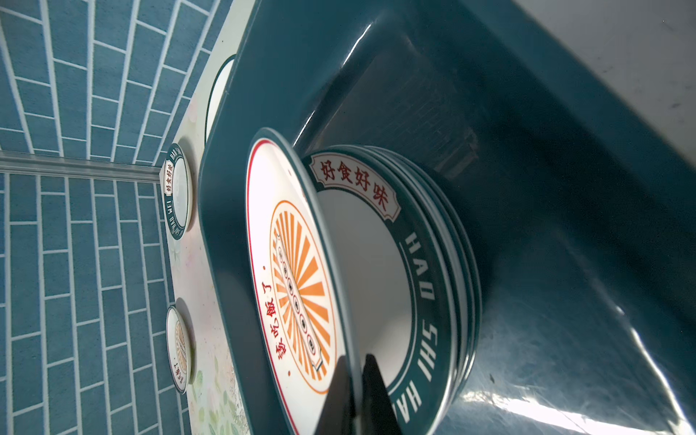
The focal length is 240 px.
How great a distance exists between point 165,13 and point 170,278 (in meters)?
0.579

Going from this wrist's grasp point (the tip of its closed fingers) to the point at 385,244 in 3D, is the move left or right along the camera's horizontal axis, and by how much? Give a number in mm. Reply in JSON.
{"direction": "right", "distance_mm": 18}

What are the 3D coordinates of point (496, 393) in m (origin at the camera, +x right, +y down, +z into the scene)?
(0.079, 0.086, 0.136)

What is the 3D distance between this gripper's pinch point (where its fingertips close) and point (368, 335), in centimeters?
3.5

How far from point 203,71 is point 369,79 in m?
0.428

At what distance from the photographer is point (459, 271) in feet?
0.354

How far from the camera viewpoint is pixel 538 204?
119 millimetres

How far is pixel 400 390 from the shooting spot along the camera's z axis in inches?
4.79

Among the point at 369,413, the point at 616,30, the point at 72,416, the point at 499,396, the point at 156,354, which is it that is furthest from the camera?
the point at 156,354

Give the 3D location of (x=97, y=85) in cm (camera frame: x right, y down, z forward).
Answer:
(-45.0, -23.5, 43.0)

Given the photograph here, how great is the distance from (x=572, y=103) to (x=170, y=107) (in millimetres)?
665

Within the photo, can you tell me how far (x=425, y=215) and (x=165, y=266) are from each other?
79.6 centimetres

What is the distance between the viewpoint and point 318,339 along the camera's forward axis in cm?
14.1

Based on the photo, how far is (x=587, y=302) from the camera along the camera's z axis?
109mm

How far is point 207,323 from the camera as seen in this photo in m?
0.461

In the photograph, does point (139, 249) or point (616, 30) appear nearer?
point (616, 30)

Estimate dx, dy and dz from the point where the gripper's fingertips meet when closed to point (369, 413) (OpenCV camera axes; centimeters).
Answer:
(0.5, -0.3, -2.8)

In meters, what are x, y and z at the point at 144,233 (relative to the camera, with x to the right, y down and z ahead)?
(-0.568, 0.015, 0.662)

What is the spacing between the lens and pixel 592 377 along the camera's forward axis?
109 millimetres

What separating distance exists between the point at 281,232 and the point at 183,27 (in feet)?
1.365

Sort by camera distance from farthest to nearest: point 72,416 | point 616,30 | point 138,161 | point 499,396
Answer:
point 138,161
point 72,416
point 499,396
point 616,30

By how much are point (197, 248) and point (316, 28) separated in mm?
457

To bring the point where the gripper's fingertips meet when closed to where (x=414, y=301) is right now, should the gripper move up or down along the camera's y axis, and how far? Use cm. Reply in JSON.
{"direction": "up", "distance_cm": 1.8}

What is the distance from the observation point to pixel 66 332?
52.1cm

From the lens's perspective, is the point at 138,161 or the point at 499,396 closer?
the point at 499,396

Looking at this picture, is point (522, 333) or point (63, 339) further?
point (63, 339)

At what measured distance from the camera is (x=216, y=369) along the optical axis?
0.443 m
